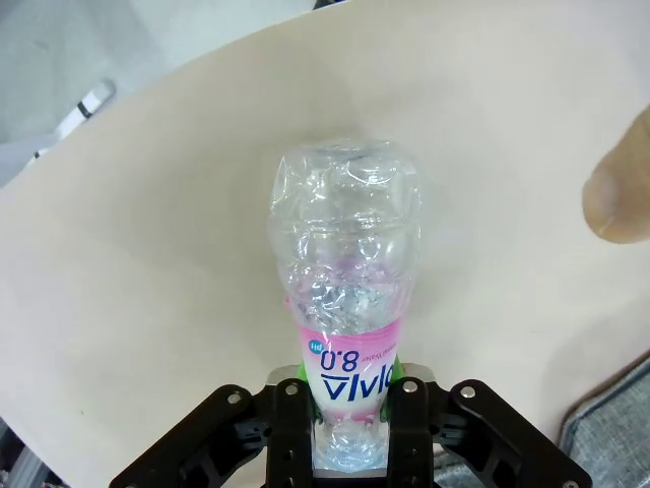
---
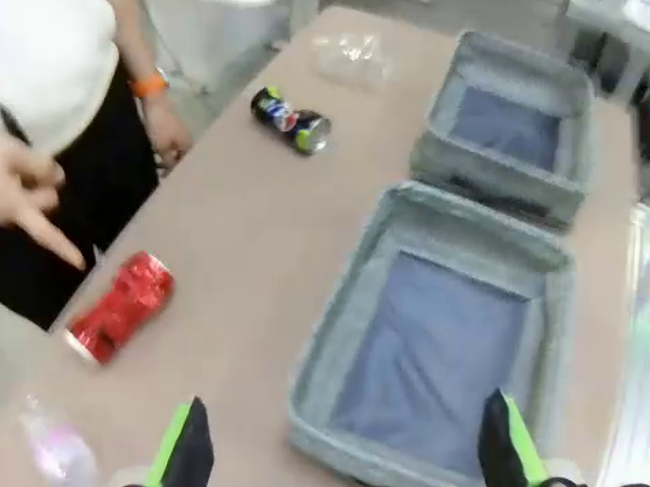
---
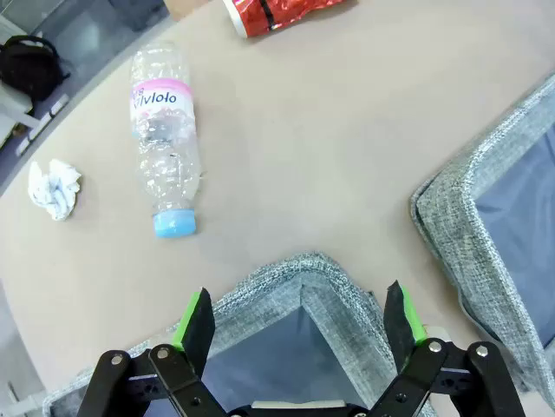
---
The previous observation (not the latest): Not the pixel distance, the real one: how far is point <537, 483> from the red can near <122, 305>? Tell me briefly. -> I get 17.8 in.
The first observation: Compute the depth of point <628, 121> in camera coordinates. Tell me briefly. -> The depth is 5.5 in.
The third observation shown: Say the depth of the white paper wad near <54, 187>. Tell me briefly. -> Somewhere near 10.0 in.
